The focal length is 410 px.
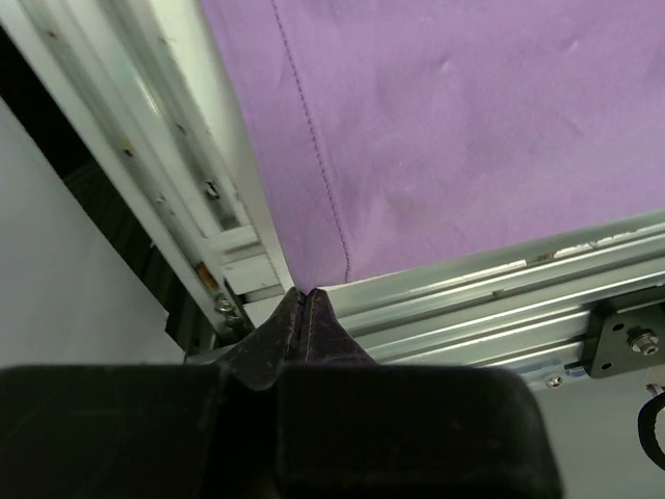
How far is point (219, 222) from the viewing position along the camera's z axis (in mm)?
190

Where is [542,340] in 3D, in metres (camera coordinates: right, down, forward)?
(0.134, 0.053, 0.248)

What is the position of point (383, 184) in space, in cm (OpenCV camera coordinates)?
(2.3, -2.7, 16.1)

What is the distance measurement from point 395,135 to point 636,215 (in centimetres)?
14.8

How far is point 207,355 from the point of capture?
0.25m

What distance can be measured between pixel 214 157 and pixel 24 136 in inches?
3.14

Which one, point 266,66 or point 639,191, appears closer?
point 266,66

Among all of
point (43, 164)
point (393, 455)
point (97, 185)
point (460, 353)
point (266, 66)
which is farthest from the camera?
point (460, 353)

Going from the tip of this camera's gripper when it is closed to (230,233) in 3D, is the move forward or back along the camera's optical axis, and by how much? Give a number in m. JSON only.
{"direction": "forward", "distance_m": 0.042}

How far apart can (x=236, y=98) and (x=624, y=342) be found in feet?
0.86

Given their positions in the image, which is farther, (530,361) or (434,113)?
(530,361)

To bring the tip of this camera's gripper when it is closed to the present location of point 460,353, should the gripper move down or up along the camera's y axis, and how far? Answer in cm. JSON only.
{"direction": "down", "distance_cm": 4.4}

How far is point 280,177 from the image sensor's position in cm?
15.3

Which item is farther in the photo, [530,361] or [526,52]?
[530,361]

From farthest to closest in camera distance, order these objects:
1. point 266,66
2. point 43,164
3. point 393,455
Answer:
point 43,164
point 266,66
point 393,455

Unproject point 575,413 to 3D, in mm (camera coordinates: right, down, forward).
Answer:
(190, 121, 306)

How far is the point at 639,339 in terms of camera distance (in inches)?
9.59

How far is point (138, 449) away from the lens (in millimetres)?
30

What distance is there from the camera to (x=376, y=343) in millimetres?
237

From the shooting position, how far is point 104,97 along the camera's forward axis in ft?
0.57

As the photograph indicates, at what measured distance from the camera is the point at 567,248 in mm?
223

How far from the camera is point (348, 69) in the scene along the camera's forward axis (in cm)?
13.6

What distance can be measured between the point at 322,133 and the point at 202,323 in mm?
161

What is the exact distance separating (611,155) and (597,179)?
11mm

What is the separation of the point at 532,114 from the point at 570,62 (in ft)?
0.07

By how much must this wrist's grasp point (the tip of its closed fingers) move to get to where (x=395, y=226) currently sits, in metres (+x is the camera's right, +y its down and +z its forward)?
(0.035, -0.028, 0.024)

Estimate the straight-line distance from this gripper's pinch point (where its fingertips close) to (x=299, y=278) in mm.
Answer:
27
